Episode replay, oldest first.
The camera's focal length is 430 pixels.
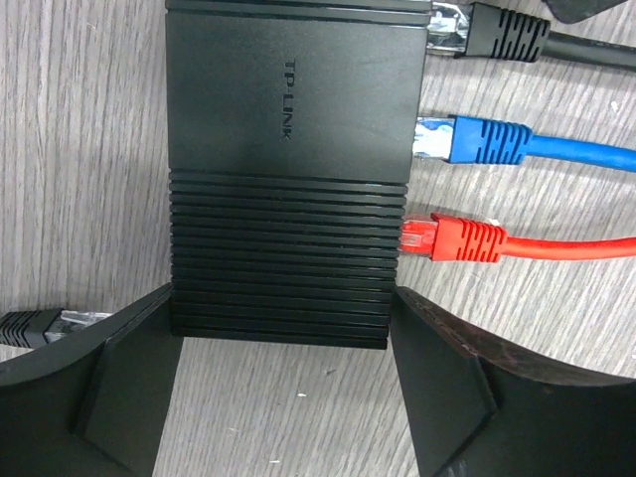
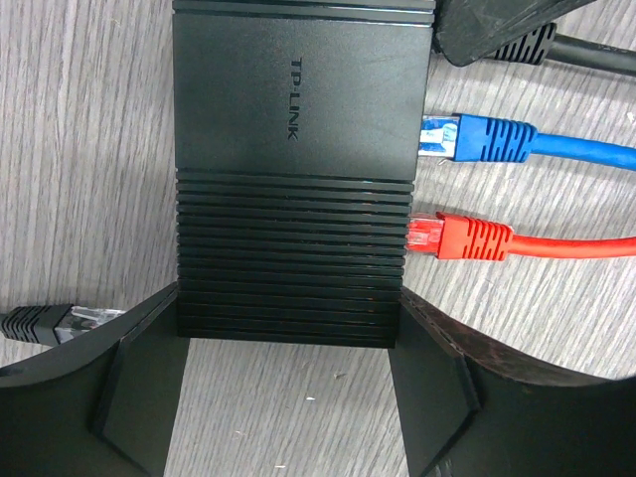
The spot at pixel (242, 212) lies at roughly 4.6 inches from the camera.
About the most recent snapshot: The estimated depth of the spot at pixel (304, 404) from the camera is 6.5 inches.
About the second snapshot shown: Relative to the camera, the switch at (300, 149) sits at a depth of 4.4 inches.
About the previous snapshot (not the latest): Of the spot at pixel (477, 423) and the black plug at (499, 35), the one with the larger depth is the black plug at (499, 35).
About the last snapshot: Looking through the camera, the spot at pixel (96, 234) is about 5.7 inches away.
